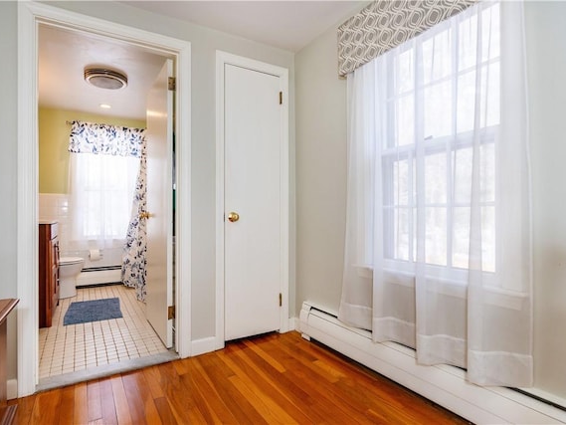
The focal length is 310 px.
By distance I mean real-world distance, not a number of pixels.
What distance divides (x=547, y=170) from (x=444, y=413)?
1.20 meters

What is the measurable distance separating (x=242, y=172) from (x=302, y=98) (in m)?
0.82

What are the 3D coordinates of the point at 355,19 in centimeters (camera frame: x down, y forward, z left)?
(-122, 195, -46)

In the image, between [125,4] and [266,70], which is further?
[266,70]

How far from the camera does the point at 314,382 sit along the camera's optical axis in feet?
5.86

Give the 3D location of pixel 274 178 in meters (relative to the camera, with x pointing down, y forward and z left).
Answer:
(-0.28, 2.50, 0.08)

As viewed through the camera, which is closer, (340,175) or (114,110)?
(340,175)

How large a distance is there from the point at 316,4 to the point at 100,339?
2851mm

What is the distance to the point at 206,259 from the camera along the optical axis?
7.20 feet

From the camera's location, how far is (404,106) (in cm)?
174

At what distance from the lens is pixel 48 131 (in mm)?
3918

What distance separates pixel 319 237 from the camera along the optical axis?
2.36m

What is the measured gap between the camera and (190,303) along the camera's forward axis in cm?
212

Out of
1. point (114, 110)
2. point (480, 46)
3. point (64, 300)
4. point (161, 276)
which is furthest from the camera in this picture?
point (114, 110)

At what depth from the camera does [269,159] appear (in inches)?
97.2

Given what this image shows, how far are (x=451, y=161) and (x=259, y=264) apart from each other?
59.4 inches

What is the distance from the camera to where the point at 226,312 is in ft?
7.47

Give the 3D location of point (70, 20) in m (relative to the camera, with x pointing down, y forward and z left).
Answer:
(-1.12, 1.74, 1.24)

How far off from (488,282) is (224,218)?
1.63 metres

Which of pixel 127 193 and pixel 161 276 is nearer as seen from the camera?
pixel 161 276

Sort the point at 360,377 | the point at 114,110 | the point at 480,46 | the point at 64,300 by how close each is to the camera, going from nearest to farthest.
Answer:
1. the point at 480,46
2. the point at 360,377
3. the point at 64,300
4. the point at 114,110

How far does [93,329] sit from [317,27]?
300 cm

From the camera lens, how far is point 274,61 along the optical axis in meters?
2.50
